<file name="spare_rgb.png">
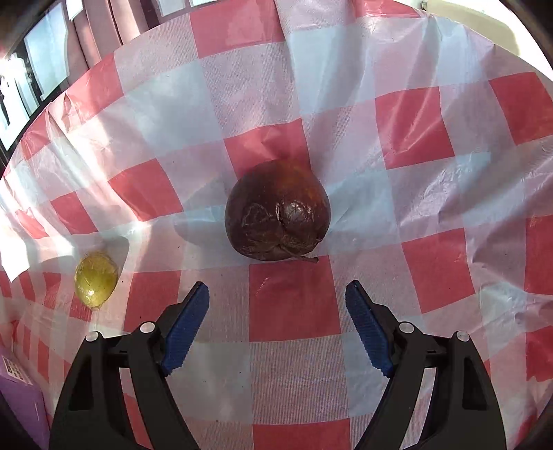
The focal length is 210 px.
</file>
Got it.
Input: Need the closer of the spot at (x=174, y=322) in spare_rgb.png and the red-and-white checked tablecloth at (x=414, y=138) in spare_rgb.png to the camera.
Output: the spot at (x=174, y=322) in spare_rgb.png
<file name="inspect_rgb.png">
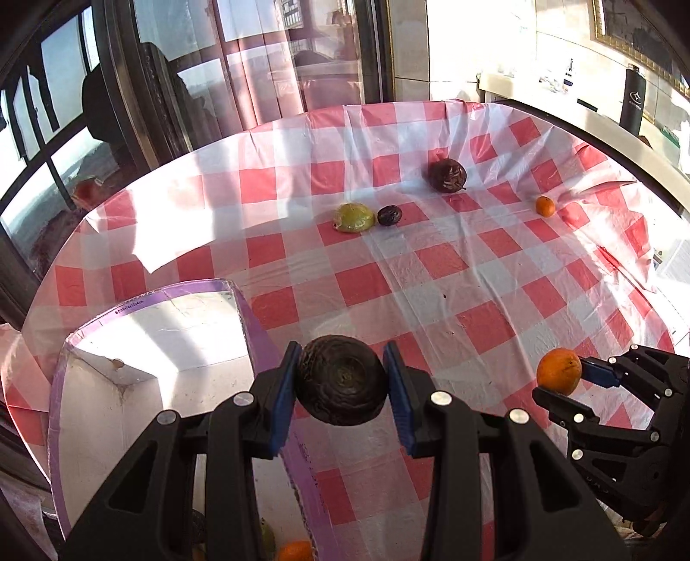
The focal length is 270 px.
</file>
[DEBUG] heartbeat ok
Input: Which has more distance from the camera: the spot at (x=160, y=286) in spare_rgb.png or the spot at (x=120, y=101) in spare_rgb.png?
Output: the spot at (x=160, y=286) in spare_rgb.png
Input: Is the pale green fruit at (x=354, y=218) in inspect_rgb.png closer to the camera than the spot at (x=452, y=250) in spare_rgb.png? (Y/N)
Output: N
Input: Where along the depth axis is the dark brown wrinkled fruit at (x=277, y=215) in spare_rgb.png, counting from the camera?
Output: around 11 centimeters
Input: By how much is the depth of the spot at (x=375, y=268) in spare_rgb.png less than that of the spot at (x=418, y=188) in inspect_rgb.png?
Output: 32 centimeters
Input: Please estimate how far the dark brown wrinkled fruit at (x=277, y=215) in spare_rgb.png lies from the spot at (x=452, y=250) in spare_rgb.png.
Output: around 14 centimeters
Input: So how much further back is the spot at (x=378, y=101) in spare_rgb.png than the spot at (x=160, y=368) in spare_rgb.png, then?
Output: around 5 centimeters
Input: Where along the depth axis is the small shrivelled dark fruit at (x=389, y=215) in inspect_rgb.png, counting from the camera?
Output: around 37 centimeters
